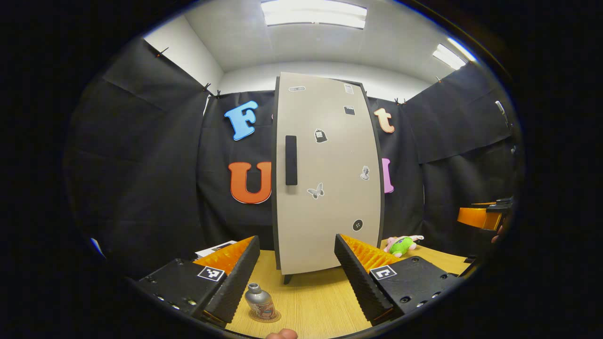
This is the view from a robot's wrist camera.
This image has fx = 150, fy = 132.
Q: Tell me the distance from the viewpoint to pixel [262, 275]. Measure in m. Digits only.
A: 0.511
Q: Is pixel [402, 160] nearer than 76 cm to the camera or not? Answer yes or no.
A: no
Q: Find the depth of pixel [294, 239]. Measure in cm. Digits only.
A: 37.7
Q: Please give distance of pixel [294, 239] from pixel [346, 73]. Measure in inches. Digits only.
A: 78.5
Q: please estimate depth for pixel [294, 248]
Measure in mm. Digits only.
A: 371
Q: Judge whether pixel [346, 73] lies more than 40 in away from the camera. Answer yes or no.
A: yes
